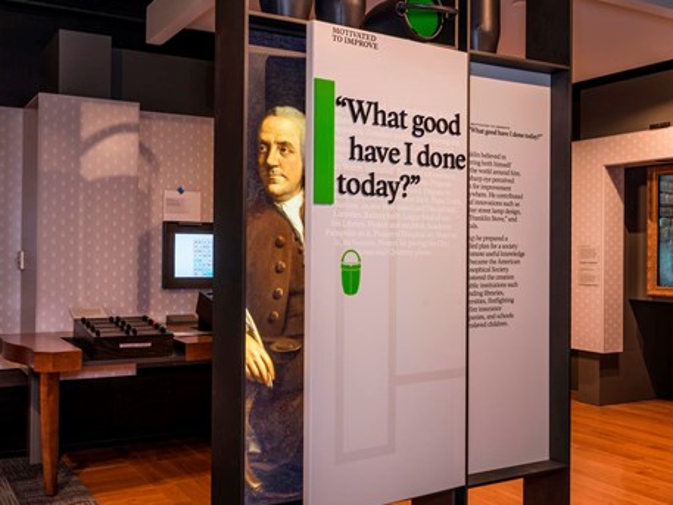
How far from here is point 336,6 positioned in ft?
8.09

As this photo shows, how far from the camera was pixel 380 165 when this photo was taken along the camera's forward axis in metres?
2.37

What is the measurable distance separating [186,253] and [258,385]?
345cm

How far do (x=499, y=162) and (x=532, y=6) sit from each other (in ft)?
2.29

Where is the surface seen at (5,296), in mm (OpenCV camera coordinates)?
(-2394, 319, 5199)

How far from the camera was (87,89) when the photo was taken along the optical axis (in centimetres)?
512

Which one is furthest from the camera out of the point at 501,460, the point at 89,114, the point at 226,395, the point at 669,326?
the point at 669,326

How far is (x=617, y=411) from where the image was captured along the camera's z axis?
691 cm

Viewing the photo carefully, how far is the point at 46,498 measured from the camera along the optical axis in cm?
402

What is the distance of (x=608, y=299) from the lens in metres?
7.10

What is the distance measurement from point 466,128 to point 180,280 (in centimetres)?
346

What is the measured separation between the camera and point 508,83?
285 cm

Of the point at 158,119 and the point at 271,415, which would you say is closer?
the point at 271,415

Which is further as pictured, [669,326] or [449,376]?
[669,326]

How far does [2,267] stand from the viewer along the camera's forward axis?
5.19m

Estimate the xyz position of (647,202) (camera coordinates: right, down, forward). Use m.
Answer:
(2.98, -0.48, 7.27)

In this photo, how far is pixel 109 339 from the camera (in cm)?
401

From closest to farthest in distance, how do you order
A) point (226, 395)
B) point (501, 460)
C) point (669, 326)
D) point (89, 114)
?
point (226, 395), point (501, 460), point (89, 114), point (669, 326)

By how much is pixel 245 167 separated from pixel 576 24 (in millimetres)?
4521

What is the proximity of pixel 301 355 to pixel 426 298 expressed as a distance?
0.47 metres

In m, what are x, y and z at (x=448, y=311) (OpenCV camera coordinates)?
(0.39, 0.20, 2.57)

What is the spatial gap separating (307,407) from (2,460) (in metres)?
3.31

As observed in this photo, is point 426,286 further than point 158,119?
No
